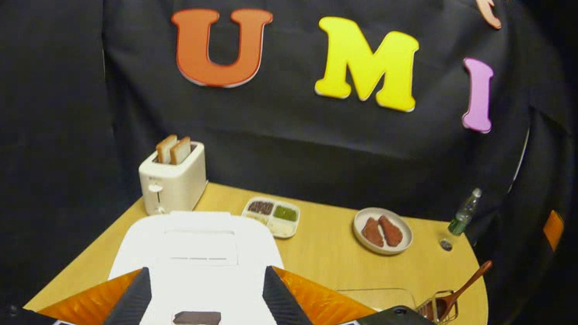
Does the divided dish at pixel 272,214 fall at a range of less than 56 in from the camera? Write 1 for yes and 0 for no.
1
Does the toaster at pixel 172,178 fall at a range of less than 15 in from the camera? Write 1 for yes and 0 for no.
0
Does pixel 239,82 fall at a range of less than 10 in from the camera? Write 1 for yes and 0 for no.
0
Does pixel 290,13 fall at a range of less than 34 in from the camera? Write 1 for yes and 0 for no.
1
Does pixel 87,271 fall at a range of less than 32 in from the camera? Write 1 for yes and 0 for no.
1
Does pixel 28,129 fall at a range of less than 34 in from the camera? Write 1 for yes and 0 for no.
1
